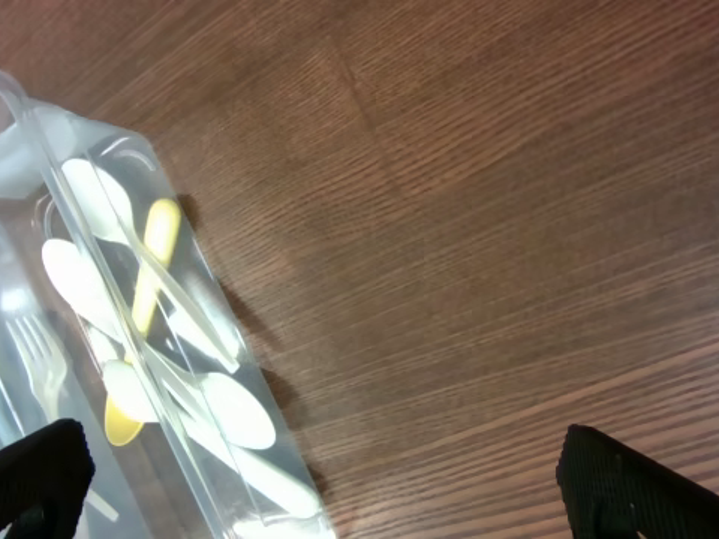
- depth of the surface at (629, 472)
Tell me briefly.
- Estimated at 3.0 inches.
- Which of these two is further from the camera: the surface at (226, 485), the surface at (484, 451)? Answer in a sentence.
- The surface at (226, 485) is the farther one.
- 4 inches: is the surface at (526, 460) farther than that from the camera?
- Yes
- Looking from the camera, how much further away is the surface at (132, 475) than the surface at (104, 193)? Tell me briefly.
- By about 1.7 inches.
